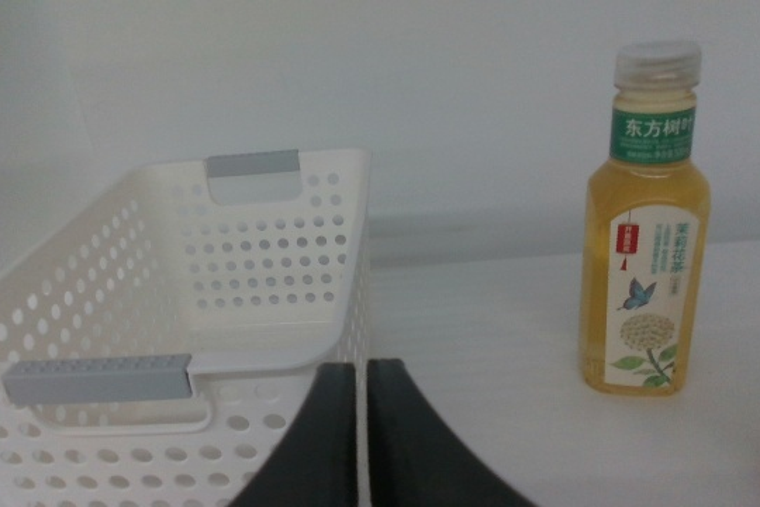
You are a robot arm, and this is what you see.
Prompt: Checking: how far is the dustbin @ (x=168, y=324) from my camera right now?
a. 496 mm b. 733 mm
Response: a.

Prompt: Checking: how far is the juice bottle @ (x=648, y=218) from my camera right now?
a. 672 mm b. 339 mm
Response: b.

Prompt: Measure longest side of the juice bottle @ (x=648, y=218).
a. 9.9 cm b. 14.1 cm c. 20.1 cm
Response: c.

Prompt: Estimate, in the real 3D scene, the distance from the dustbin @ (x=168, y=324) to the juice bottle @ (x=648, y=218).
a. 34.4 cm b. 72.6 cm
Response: a.

